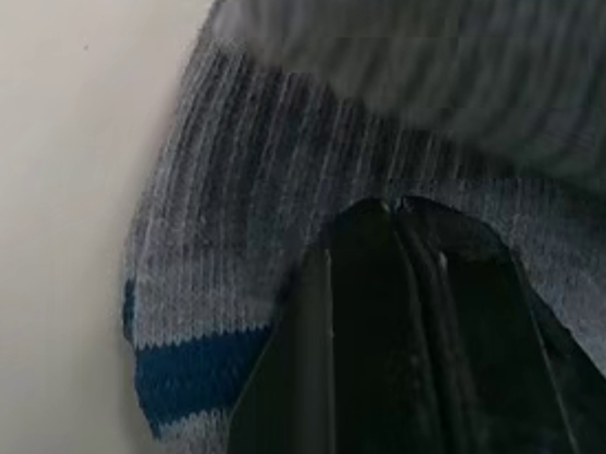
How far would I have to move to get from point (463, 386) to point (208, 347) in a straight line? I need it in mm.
It comes to 33 mm.
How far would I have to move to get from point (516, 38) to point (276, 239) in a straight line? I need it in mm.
It comes to 35 mm.
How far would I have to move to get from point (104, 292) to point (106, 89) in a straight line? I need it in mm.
It comes to 32 mm.
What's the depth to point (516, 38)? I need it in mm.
Roughly 67 mm.
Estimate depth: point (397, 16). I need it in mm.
The depth is 72 mm.
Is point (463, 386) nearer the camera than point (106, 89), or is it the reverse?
Point (463, 386), by the look of it.
